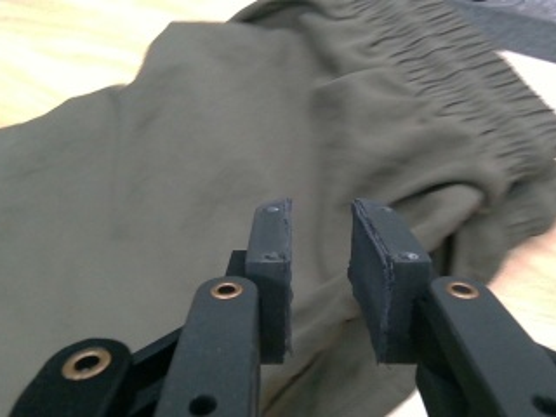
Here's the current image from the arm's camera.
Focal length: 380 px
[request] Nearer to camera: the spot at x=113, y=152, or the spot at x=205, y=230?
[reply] spot at x=205, y=230
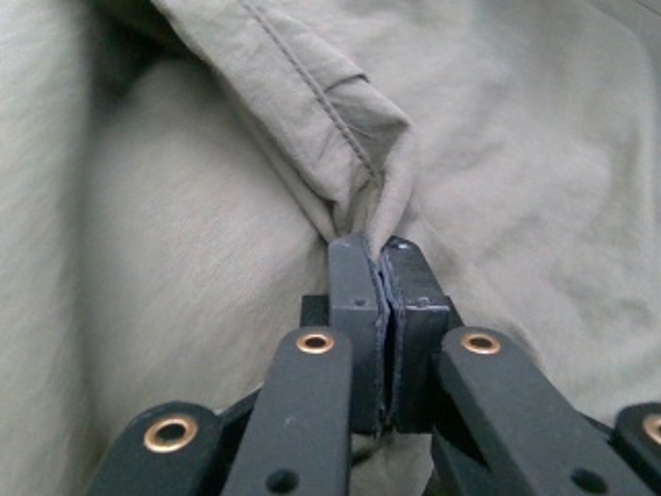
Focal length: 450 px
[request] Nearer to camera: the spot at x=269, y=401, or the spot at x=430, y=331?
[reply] spot at x=269, y=401
